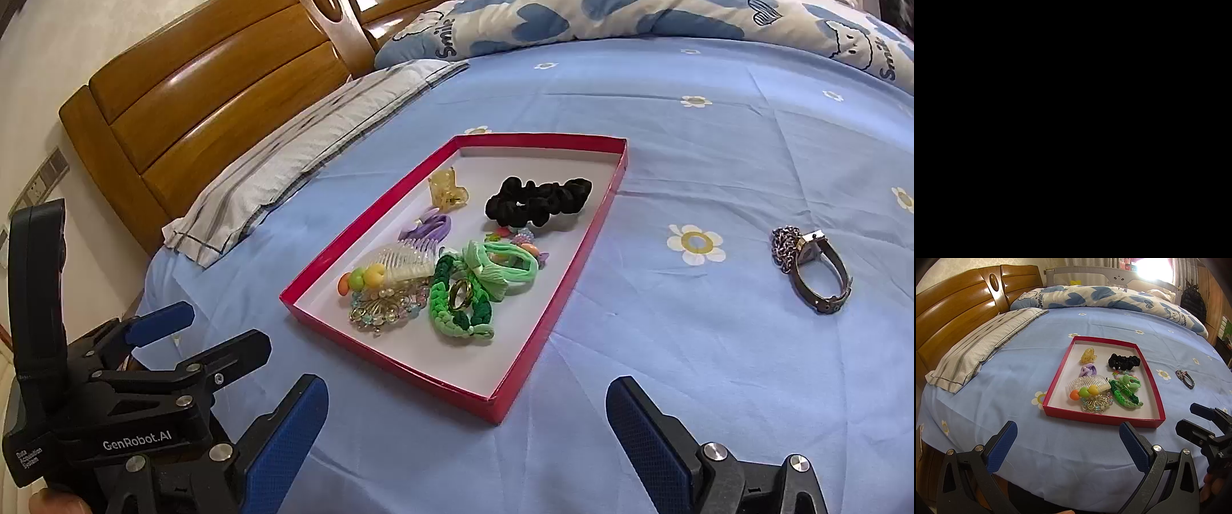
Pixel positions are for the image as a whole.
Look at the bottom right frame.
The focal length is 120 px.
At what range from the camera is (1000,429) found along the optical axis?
7.52 inches

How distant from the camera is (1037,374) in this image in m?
0.292

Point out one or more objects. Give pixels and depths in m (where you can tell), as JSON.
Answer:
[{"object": "black scrunchie", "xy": [1124, 361], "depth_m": 0.299}, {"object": "wooden headboard", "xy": [959, 305]}, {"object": "clear comb", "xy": [1090, 383]}, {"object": "gold beaded brooch", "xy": [1094, 404], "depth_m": 0.210}, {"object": "red tray", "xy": [1151, 384], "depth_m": 0.232}, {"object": "striped pillow", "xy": [981, 346], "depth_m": 0.357}]

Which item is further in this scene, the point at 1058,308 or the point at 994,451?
the point at 1058,308

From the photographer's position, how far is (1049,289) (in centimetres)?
76.7

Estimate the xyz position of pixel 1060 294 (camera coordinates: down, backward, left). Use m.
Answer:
(-0.717, -0.732, 0.061)

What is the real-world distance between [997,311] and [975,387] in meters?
0.840

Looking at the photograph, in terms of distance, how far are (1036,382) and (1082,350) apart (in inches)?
6.88

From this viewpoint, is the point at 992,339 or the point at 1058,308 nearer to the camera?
the point at 992,339

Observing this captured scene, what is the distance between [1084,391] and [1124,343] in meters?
0.264

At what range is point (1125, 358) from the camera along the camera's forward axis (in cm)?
30.2

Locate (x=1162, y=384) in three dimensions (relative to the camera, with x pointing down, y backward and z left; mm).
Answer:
(-9, -249, -243)

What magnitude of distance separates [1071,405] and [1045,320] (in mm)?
568

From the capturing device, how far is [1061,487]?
12.8 centimetres

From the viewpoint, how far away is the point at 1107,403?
0.696ft

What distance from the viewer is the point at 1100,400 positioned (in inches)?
8.55

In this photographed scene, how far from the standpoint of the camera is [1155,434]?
0.164m

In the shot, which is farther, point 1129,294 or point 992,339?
point 1129,294
